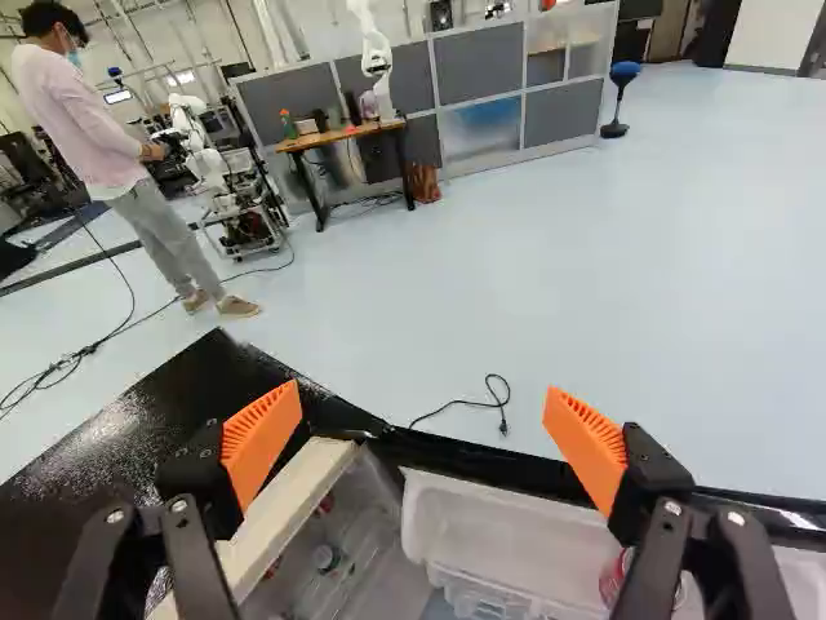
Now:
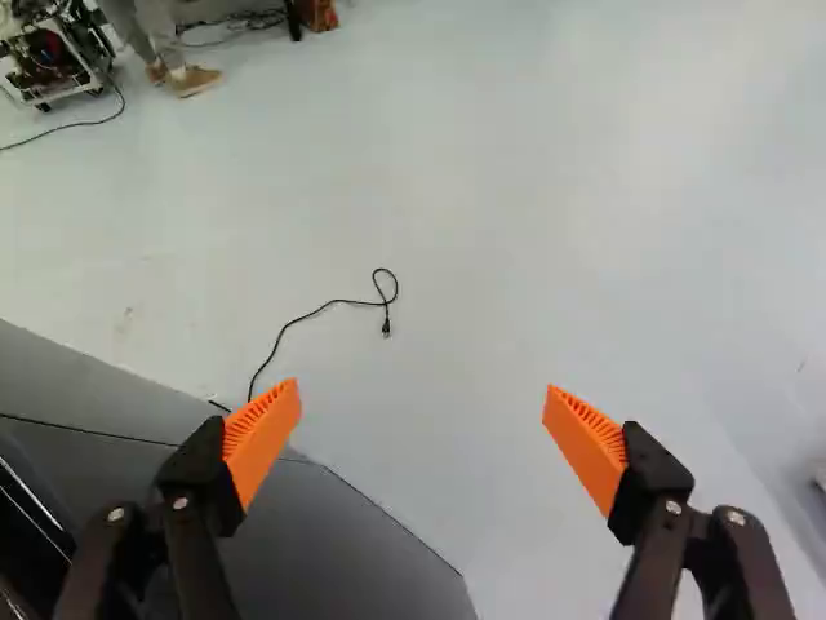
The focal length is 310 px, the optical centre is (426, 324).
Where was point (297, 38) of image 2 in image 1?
[412, 208]
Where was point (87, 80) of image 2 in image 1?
[271, 242]
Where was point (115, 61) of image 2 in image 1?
[288, 229]
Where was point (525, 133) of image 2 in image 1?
[607, 260]
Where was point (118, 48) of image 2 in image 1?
[290, 220]
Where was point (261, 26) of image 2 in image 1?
[385, 202]
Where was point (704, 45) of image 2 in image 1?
[764, 174]
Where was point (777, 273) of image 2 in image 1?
out of view
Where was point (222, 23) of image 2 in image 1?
[358, 203]
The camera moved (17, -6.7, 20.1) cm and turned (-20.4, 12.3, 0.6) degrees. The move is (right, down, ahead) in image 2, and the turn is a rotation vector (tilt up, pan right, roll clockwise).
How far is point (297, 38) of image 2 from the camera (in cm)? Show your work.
Same point in image 1: (412, 208)
Lens distortion: too large to triangulate
Depth ≈ 210.7 cm
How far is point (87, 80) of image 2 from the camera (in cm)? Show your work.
Same point in image 1: (271, 242)
Lens distortion: too large to triangulate
Depth ≈ 174.5 cm
